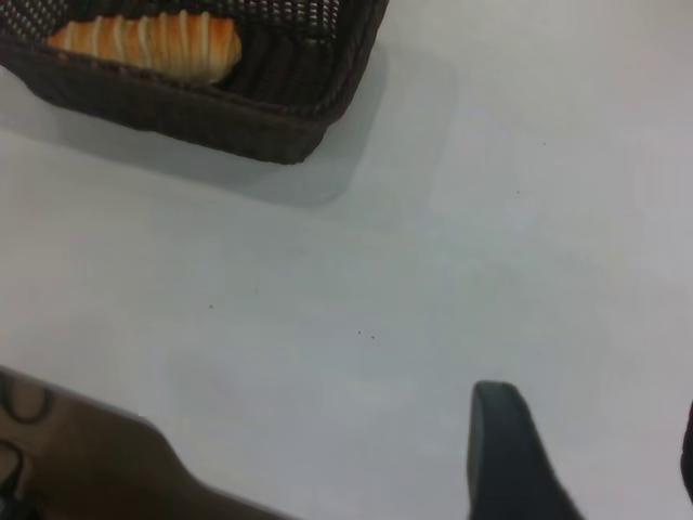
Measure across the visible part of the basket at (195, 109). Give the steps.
True size: about 25.1 cm
Edges: (24, 82), (358, 82)
Size in pixels = 358 - 24 = 334 px
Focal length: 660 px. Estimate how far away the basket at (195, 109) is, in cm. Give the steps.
Distance = focal length * true size / size in pixels = 660 * 25.1 / 334 = 49.6 cm
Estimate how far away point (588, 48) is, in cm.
62.0
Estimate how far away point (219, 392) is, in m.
0.44
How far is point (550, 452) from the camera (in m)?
0.43
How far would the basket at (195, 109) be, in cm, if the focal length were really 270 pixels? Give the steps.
Distance = focal length * true size / size in pixels = 270 * 25.1 / 334 = 20.3 cm
